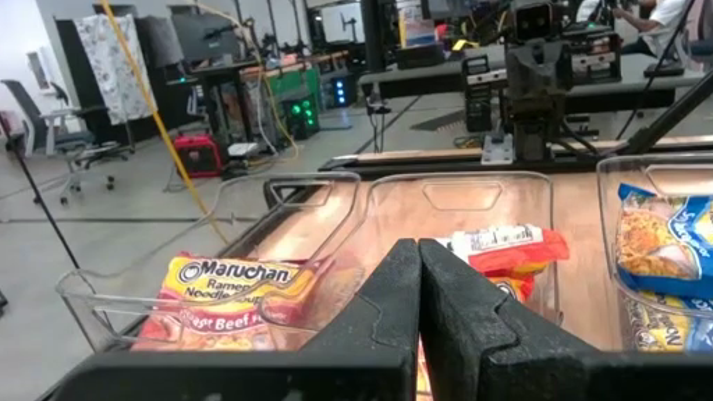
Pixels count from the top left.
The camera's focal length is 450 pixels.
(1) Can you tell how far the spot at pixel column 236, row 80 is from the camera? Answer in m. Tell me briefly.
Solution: The spot at pixel column 236, row 80 sits 4.360 meters from the camera.
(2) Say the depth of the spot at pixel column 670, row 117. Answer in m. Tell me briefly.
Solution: The distance between the lens and the spot at pixel column 670, row 117 is 0.637 meters.
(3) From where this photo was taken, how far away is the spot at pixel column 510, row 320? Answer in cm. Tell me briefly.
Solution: The spot at pixel column 510, row 320 sits 6.6 centimeters from the camera.
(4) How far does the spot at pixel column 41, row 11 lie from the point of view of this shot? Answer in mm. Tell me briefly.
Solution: The z-distance from the camera to the spot at pixel column 41, row 11 is 4855 millimeters.
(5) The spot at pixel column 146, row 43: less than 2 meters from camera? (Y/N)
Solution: N
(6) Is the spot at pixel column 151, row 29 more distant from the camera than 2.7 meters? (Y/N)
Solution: Y
